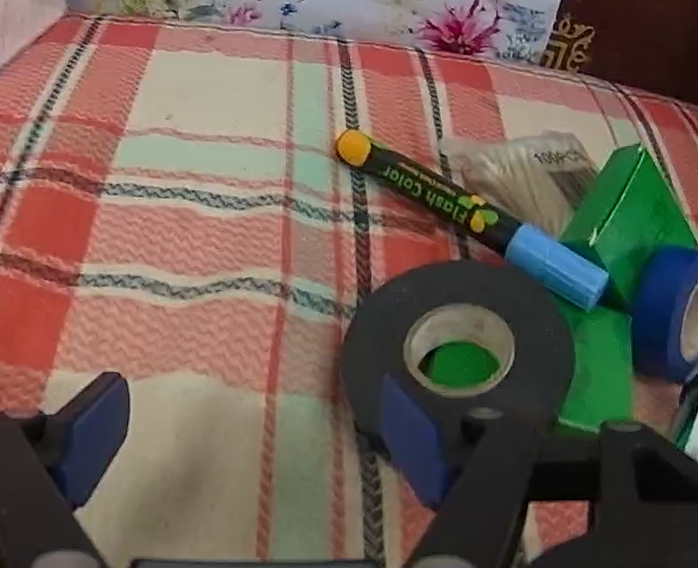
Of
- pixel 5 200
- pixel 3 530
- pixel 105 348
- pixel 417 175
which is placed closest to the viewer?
pixel 3 530

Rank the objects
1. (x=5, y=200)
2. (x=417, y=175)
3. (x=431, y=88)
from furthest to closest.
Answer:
(x=431, y=88) > (x=417, y=175) > (x=5, y=200)

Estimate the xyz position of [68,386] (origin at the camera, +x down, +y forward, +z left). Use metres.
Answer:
(0.035, 0.196, 0.092)

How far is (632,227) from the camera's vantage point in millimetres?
248

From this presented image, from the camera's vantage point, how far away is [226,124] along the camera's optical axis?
298mm

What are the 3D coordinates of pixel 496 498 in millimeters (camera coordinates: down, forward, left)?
(28, 78, -20)

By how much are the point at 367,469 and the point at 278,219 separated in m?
0.113

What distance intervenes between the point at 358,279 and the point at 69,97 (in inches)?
6.84

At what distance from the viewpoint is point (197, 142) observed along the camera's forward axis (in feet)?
0.936

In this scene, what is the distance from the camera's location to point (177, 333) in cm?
21.9

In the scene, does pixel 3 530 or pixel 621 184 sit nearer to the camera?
pixel 3 530

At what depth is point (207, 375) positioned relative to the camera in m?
0.211

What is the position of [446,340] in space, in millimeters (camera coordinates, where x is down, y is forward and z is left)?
(19, 217, -34)

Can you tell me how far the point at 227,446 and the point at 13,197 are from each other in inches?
5.58

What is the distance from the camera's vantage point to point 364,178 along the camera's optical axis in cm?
29.5

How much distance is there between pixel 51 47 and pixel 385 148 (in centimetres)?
20.1

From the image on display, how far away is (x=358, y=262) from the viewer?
0.260 metres

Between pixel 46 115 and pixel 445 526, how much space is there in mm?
280

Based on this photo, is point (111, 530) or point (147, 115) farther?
point (147, 115)

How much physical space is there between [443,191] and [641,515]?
0.212m

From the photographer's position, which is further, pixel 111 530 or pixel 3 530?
pixel 111 530

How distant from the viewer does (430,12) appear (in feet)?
1.297

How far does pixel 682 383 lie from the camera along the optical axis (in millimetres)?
250
